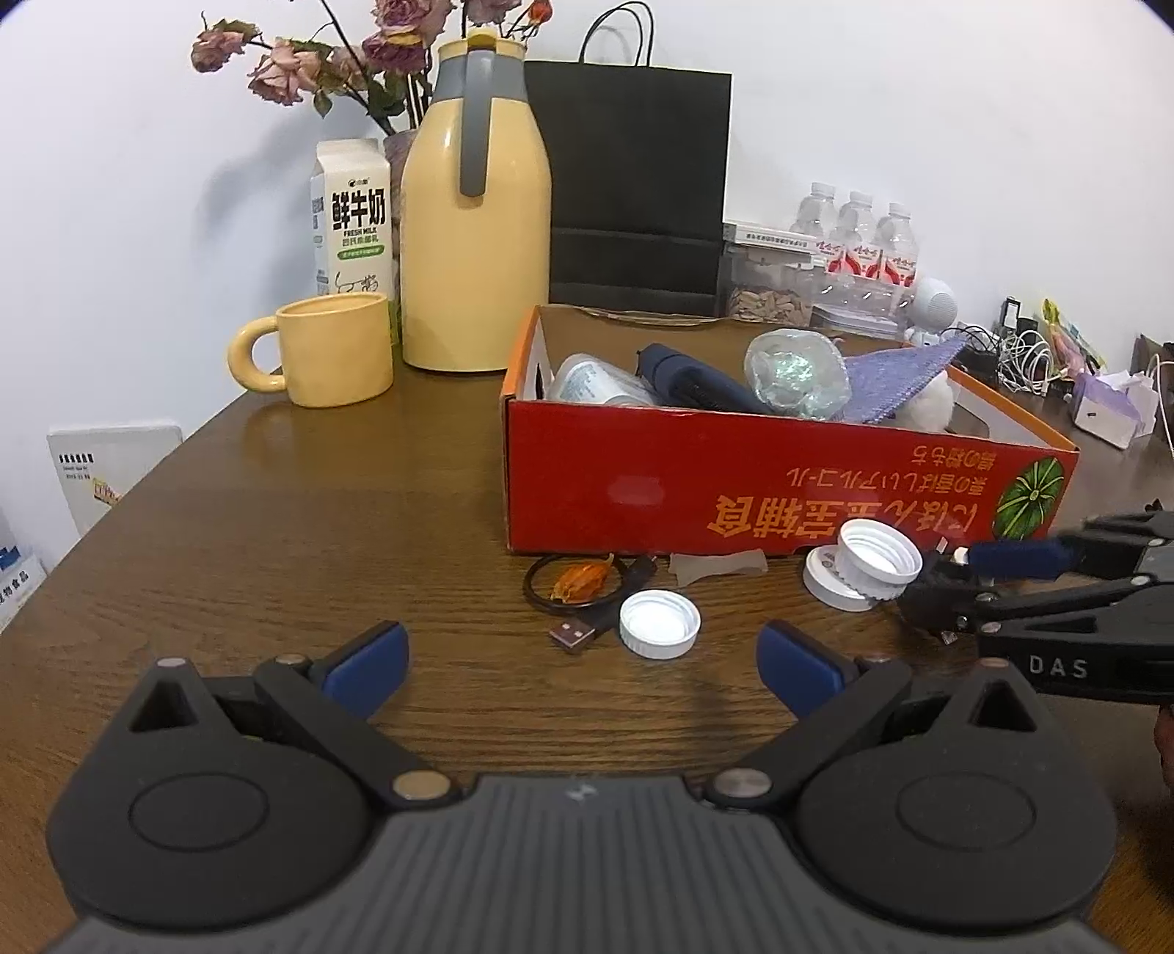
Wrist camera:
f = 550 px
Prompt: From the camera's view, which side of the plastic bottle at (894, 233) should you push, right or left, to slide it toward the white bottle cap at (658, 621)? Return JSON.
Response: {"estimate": "right"}

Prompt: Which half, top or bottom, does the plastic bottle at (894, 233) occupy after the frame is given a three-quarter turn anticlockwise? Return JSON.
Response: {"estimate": "bottom"}

